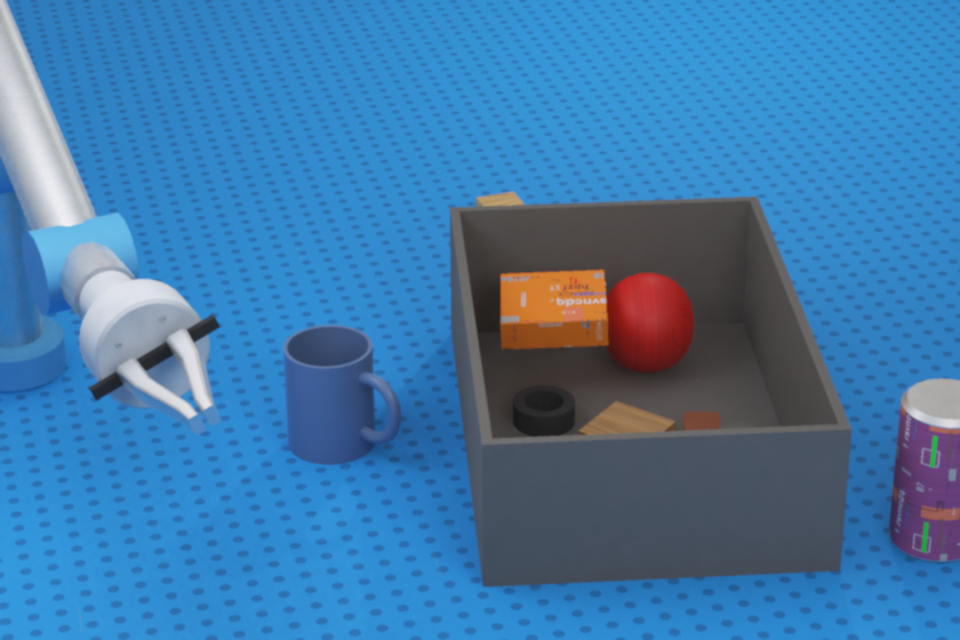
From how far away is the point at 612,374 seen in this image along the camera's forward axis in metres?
1.947

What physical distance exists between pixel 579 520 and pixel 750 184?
70.0cm

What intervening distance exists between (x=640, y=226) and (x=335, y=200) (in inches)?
15.44

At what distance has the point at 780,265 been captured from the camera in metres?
1.863

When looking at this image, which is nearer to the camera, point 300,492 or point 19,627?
point 19,627

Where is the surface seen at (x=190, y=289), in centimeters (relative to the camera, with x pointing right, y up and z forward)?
(-25.8, 2.7, 209.1)

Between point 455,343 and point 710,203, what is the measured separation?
24.5 cm

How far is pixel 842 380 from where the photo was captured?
1.942 meters

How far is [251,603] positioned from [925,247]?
2.620 ft

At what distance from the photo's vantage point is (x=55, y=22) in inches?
104.98

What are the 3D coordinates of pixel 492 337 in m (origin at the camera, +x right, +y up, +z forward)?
(0.011, -0.015, 2.004)

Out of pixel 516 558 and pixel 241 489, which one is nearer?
pixel 516 558

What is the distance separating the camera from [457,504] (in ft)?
5.839

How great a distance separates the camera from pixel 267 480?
1.811m

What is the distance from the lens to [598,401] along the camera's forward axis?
6.260 ft

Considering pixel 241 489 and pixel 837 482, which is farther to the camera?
pixel 241 489

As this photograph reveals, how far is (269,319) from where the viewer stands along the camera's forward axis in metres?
2.041
